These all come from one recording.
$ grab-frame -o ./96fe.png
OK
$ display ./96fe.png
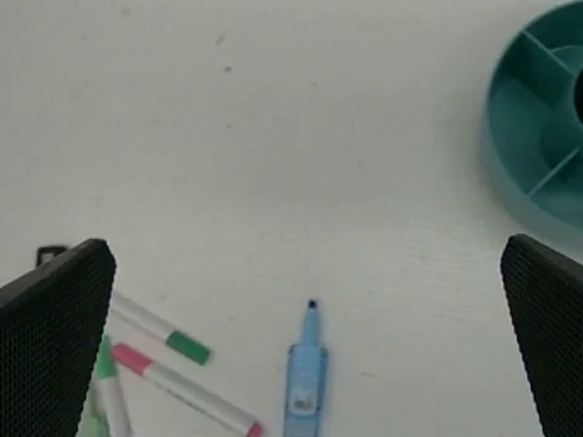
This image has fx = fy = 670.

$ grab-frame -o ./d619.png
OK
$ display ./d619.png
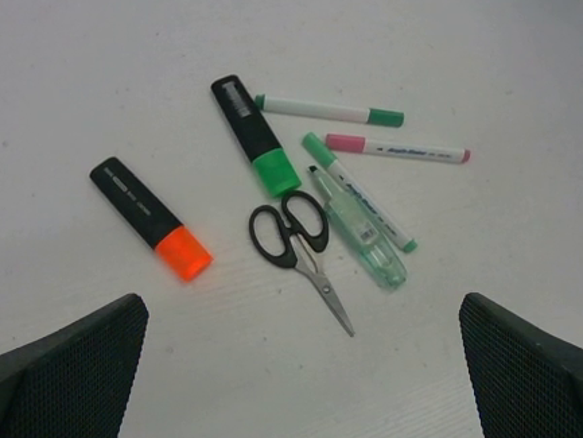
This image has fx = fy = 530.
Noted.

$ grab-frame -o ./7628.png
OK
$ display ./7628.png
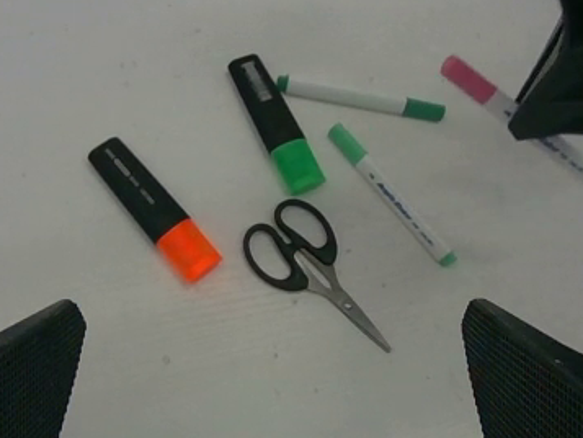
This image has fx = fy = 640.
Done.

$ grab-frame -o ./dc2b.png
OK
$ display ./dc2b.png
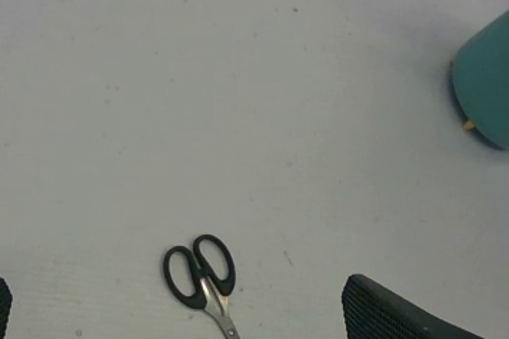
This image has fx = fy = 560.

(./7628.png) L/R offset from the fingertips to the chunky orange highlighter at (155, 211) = Left: 3.1 inches
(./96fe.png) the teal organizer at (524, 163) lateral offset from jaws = Right: 5.3 inches
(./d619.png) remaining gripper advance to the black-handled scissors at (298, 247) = 7.0 inches
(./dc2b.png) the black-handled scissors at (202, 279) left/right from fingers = Right: 0.4 inches
